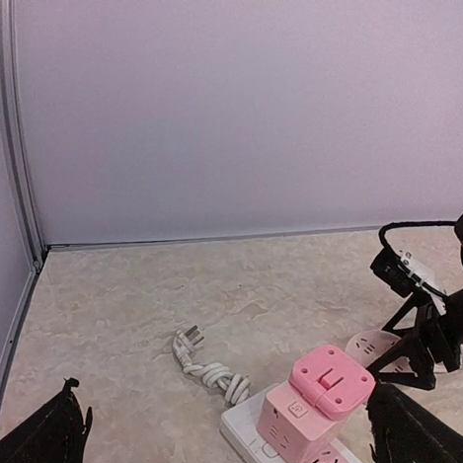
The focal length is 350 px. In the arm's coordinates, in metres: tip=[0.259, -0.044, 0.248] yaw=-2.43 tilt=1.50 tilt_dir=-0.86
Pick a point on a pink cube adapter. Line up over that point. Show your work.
Pink cube adapter: at (317, 395)
Where the gripper would land: below the picture
Gap right in the picture: about 0.083 m
Gap up in the picture: about 0.099 m
Picture right, in the arm's axes = (cos(yaw), sin(yaw)) = (cos(-2.43), sin(-2.43)) = (-0.757, -0.653)
Picture up, in the arm's axes = (-sin(yaw), cos(yaw)) = (0.653, -0.757)
Move = gap right * picture right + gap up * picture up = 0.083 * (-0.757, -0.653) + 0.099 * (0.653, -0.757) = (0.002, -0.129) m
Target = tip + move = (0.259, -0.044) + (0.002, -0.129) = (0.261, -0.173) m
Length of the move = sqrt(0.002^2 + (-0.129)^2) = 0.129 m
Lined up before moving (within 0.02 m)? 0.129 >= 0.02, so no
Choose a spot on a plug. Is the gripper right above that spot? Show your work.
Plug: at (190, 340)
Where the gripper would land: below the picture
Gap right in the picture: about -0.029 m
Gap up in the picture: about 0.245 m
Picture right, in the arm's axes = (cos(yaw), sin(yaw)) = (cos(-2.43), sin(-2.43)) = (-0.757, -0.653)
Picture up, in the arm's axes = (-sin(yaw), cos(yaw)) = (0.653, -0.757)
Move = gap right * picture right + gap up * picture up = -0.029 * (-0.757, -0.653) + 0.245 * (0.653, -0.757) = (0.182, -0.167) m
Target = tip + move = (0.259, -0.044) + (0.182, -0.167) = (0.441, -0.211) m
Length of the move = sqrt(0.182^2 + (-0.167)^2) = 0.247 m
Lined up (within 0.02 m)? 0.247 >= 0.02, so no
